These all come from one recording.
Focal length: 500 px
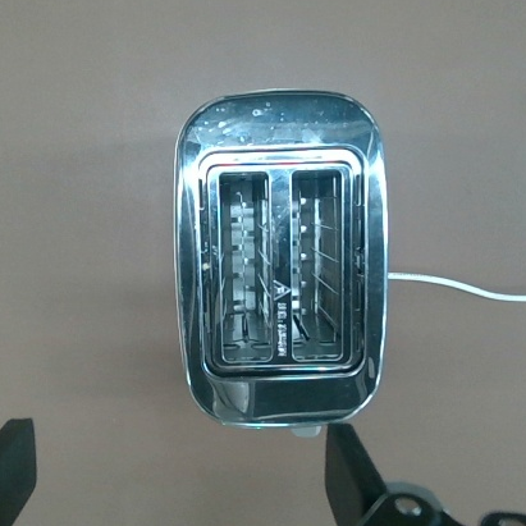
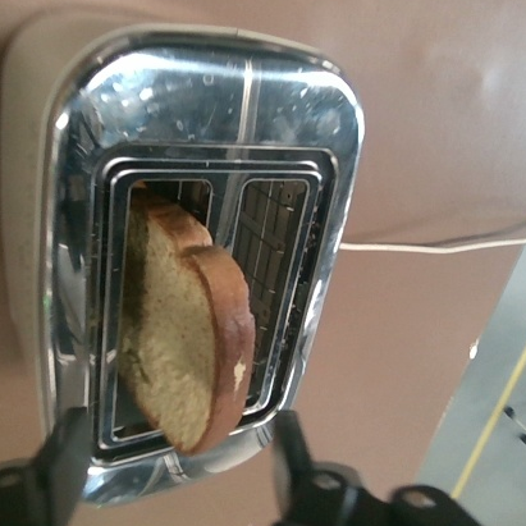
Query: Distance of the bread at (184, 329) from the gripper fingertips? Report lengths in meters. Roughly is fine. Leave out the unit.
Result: 0.05
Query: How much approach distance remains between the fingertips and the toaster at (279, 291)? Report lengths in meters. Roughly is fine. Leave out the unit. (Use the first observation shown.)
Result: 0.20
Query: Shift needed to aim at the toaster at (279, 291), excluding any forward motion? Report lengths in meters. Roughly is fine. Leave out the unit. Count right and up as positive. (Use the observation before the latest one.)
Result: [0.06, 0.01]
